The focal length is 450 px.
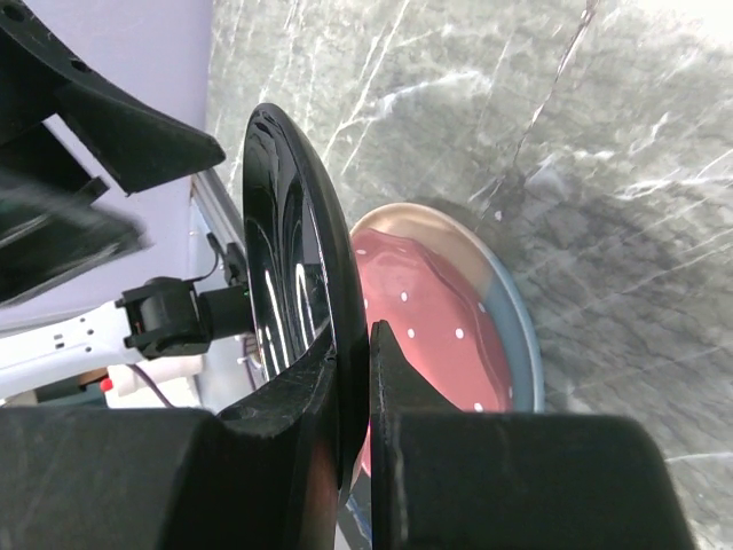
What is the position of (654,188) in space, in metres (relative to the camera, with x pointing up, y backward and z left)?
(0.035, -0.183, -0.115)

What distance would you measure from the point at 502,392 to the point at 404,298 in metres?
0.093

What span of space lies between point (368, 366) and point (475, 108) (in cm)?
19.7

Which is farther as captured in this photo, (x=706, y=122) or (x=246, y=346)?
(x=246, y=346)

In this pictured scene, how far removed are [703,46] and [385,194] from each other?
0.205m

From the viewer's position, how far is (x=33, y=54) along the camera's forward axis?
0.667 ft

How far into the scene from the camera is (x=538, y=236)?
23.1 cm

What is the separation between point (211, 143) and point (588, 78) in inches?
7.03

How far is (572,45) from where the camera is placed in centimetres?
20.1

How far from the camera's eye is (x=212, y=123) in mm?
633

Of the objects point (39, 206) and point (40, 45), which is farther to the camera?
point (40, 45)

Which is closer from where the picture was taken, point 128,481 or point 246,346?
point 128,481

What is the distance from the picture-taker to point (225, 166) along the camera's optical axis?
0.622 meters

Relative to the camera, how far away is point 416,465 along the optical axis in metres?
0.031

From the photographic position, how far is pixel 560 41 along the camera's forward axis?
0.673ft

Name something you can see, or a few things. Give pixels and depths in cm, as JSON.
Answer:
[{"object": "black plate", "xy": [286, 252], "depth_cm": 21.8}]

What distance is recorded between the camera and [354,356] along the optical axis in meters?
0.112

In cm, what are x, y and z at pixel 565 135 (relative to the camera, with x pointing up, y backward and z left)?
(6.4, -21.1, -9.0)
